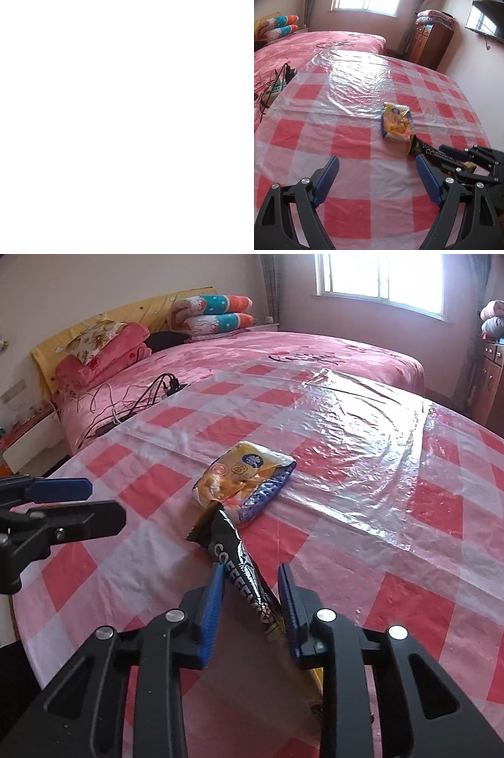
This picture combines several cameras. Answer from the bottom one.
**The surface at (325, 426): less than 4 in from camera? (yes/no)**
no

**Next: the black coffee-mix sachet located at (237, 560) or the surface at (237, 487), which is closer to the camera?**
black coffee-mix sachet located at (237, 560)

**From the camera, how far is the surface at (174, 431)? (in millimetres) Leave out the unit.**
279

